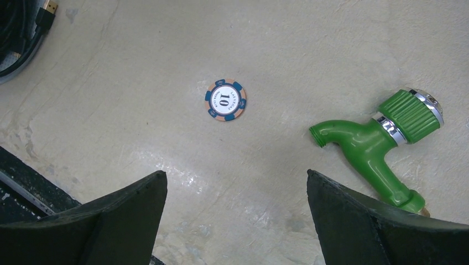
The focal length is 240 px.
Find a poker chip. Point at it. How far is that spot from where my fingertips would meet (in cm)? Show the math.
Where the fingertips would meet: pixel (235, 178), depth ≈ 14.8 cm
Poker chip: pixel (225, 95), depth ≈ 22.7 cm
Forward = object depth − fingertip depth = 22.7 − 14.8 = 7.9 cm
Right of the fingertips ≈ -1.1 cm
Down from the fingertips ≈ -6.5 cm
Total distance = √(forward² + right² + down²) = √(7.9² + (-1.1)² + (-6.5)²) = 10.3 cm
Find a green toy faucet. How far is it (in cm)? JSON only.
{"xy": [407, 118], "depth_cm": 16.6}
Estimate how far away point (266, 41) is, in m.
0.223
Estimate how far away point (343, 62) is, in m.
0.209
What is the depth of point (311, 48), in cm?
21.5
